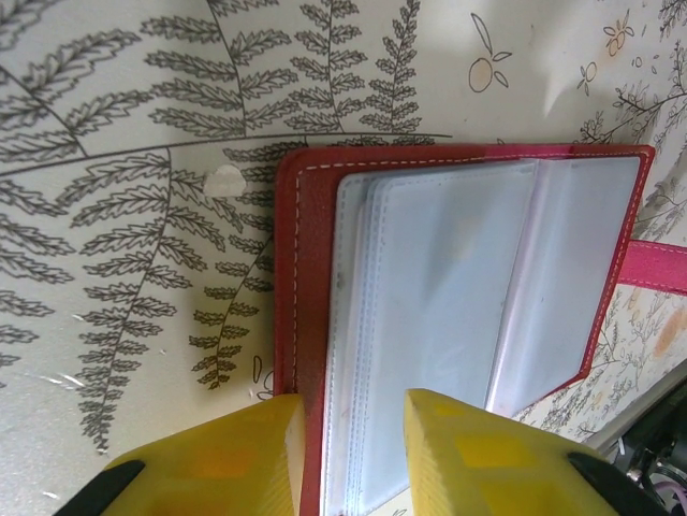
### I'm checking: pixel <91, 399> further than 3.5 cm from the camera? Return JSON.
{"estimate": true}

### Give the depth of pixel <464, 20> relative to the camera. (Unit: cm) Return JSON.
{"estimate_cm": 9.3}

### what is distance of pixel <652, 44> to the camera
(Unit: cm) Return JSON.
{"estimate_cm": 14.4}

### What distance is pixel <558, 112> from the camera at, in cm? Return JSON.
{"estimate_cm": 12.6}

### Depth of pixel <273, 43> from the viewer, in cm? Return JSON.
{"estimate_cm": 7.0}

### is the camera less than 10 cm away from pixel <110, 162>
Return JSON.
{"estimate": true}

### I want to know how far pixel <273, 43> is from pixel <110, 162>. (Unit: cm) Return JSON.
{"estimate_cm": 3.3}

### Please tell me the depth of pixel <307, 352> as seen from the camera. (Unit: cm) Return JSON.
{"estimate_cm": 8.9}

